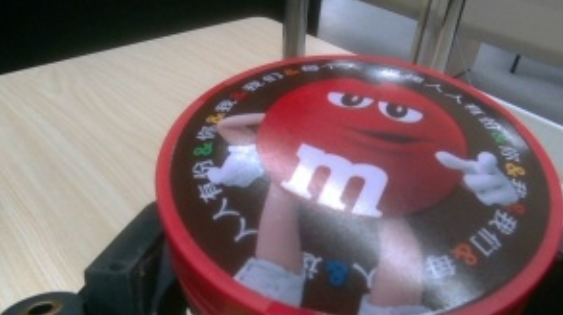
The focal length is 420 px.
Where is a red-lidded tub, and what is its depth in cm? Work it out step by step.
Pixel: (360, 193)
Opposite edges: (168, 237), (560, 237)
Size in pixels = 560 - 168 = 392 px
Actual size ≈ 5.8 cm
Depth = focal length × actual size / size in pixels = 420 × 5.8 / 392 = 6.2 cm
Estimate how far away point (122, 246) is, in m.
0.073
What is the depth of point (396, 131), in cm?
7.6
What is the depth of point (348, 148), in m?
0.072
